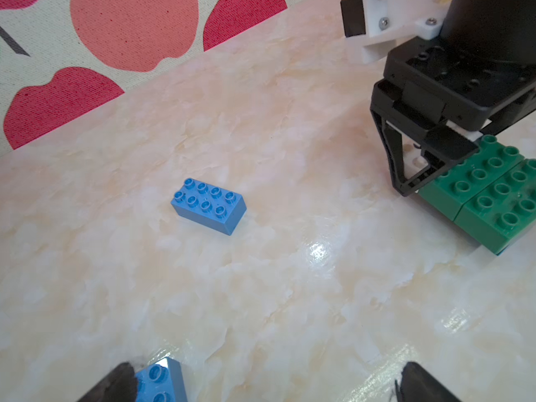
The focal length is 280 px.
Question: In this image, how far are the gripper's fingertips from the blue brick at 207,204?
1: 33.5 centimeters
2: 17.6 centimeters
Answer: 2

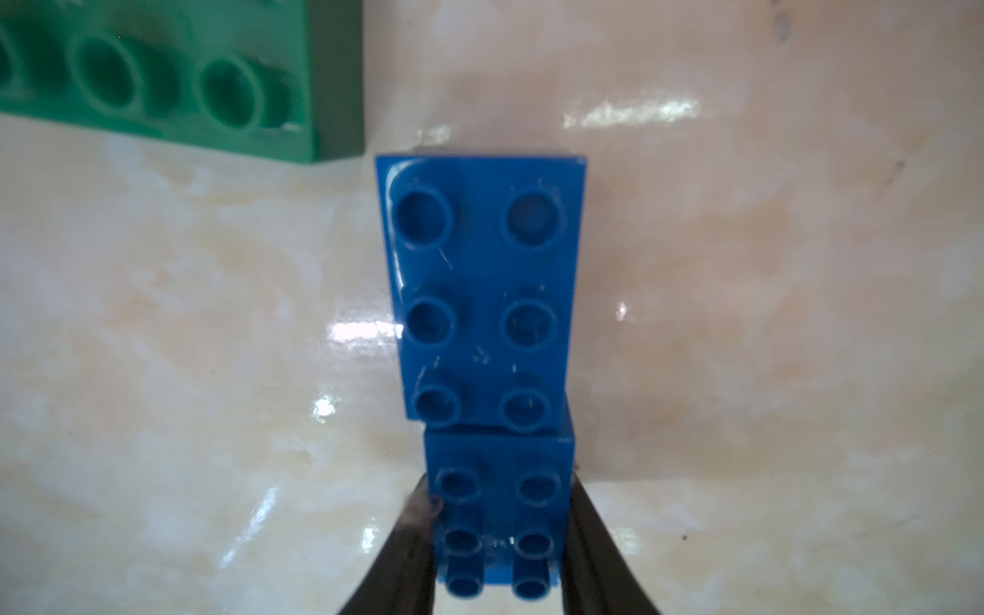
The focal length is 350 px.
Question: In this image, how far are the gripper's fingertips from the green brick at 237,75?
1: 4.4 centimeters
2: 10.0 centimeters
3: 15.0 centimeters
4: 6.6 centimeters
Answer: 2

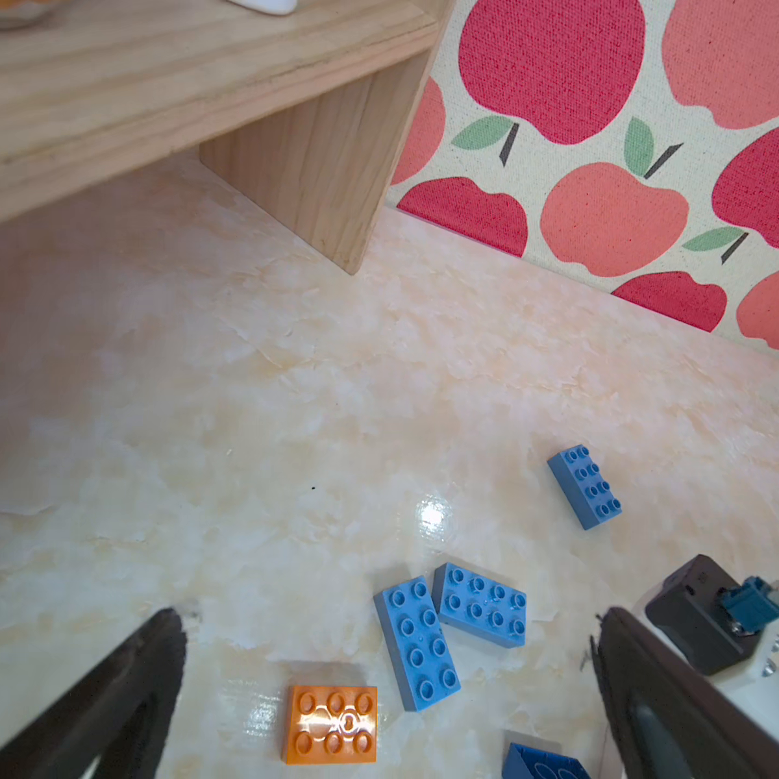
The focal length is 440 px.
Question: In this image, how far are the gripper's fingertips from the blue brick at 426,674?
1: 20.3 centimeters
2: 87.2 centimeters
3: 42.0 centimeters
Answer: 1

